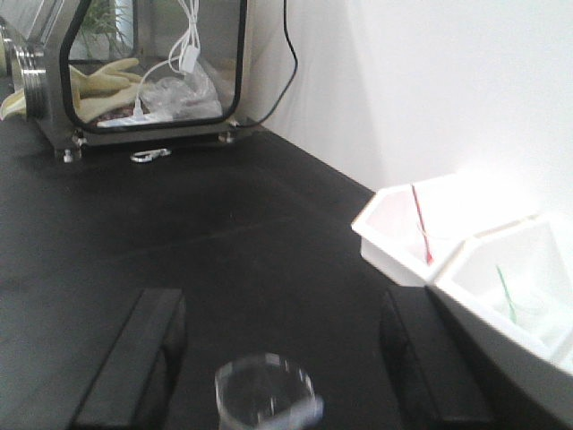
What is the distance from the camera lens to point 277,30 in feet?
3.78

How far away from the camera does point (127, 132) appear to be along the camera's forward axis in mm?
964

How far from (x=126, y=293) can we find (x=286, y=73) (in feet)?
2.48

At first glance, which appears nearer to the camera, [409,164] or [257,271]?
[257,271]

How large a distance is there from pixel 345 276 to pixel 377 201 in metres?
0.13

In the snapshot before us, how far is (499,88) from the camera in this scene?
0.70m

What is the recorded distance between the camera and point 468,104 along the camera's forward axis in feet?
2.46

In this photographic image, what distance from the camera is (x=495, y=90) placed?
710 millimetres

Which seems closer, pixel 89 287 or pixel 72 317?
pixel 72 317

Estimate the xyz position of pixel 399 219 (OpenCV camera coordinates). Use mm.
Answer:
(181, 29, 716)

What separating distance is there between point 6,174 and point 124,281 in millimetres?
434

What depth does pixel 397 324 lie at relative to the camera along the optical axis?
10.1cm

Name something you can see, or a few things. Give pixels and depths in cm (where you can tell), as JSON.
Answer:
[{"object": "glass-fronted metal box", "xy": [134, 72]}, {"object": "small metal clip", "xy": [150, 156], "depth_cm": 99.0}]

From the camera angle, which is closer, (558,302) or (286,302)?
(286,302)

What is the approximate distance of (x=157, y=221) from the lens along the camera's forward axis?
29.64 inches

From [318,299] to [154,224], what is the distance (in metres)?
0.31

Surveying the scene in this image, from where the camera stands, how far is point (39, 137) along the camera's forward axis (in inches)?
40.72

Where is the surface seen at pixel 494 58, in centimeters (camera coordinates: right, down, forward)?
(32.5, -22.6, 70.2)
